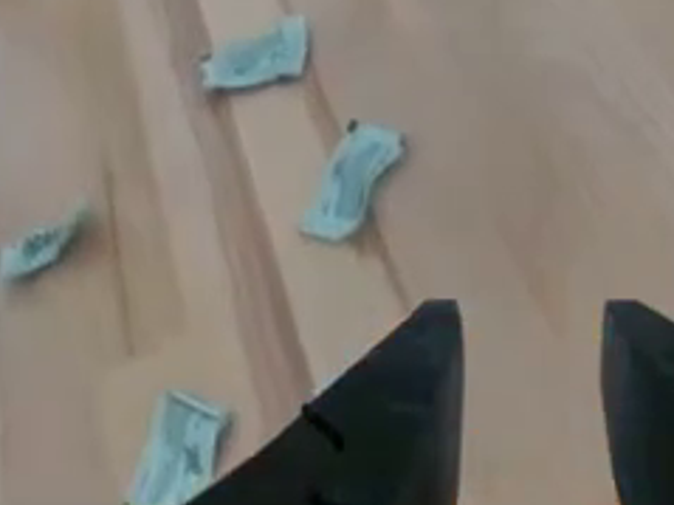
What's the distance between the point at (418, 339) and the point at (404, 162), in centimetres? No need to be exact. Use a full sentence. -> The actual distance between the point at (418, 339) and the point at (404, 162) is close to 32 cm.
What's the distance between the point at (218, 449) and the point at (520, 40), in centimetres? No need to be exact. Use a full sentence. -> The actual distance between the point at (218, 449) and the point at (520, 40) is close to 22 cm.
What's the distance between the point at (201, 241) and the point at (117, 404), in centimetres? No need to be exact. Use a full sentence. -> The actual distance between the point at (201, 241) and the point at (117, 404) is close to 8 cm.
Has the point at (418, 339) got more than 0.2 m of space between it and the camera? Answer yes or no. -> No.
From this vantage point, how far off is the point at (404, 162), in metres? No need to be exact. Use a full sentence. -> The point at (404, 162) has a depth from the camera of 0.41 m.
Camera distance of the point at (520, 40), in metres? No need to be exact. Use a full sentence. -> Along the camera's viewing axis, the point at (520, 40) is 0.42 m out.
